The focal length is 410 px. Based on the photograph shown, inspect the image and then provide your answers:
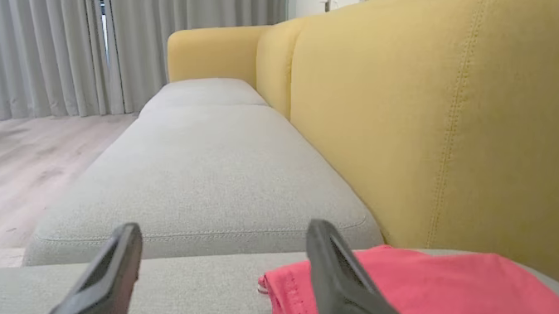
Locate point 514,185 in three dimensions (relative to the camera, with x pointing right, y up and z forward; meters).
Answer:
(0.300, -0.038, 0.568)

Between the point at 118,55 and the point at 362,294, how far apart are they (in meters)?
3.76

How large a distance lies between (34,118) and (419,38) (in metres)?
3.67

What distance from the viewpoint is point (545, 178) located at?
56.9cm

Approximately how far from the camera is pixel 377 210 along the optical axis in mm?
706

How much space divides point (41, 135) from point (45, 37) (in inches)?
42.28

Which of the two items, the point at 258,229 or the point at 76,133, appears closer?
the point at 258,229

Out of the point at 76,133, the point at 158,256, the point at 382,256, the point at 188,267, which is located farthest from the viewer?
the point at 76,133

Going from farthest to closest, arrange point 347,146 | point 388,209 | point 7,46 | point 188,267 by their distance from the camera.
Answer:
point 7,46
point 347,146
point 388,209
point 188,267

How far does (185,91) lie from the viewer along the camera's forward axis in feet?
6.63

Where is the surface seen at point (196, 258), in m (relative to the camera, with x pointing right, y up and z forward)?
(-0.095, -0.117, 0.454)

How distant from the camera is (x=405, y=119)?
638 mm

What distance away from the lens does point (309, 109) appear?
49.94 inches

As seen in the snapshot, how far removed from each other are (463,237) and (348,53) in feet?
1.59

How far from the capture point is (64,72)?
11.131 feet

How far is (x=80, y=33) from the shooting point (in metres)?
3.35

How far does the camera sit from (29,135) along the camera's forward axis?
8.981ft

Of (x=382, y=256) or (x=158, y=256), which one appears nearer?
(x=382, y=256)

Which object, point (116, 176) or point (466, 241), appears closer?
point (466, 241)

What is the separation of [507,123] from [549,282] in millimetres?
196

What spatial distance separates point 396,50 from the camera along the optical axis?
68.6 cm

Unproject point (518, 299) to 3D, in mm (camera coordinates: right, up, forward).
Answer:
(159, -96, 286)

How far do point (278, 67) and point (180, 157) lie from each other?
1.05 metres
